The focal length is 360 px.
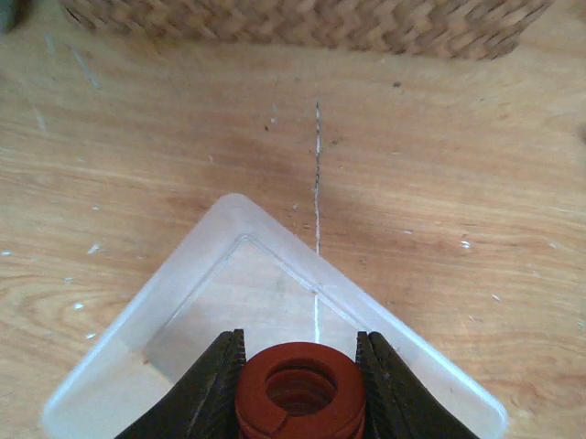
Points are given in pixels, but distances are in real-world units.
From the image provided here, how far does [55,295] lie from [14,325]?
0.084 ft

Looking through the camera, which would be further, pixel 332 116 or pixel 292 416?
pixel 332 116

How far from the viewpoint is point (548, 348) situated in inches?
8.56

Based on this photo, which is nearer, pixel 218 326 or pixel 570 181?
pixel 218 326

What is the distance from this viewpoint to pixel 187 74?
0.211m

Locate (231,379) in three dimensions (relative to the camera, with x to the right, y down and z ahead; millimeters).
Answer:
(-14, 32, 73)

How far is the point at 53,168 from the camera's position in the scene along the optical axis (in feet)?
0.656

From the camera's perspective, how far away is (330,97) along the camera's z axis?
218mm

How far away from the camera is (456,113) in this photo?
8.86 inches

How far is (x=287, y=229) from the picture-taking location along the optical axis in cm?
20.9

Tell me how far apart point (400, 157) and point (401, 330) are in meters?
0.104

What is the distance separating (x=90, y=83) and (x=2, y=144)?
2.32 inches

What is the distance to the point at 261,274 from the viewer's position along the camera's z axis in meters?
0.204

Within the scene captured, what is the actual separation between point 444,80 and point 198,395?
0.763 ft

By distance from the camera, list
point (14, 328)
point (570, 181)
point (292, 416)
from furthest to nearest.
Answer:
point (570, 181), point (14, 328), point (292, 416)

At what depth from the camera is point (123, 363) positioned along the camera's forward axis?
0.195m

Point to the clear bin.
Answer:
(229, 206)

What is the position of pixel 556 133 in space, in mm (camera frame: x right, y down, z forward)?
(168, -59, 230)

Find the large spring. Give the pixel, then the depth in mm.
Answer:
(251, 393), 78 mm
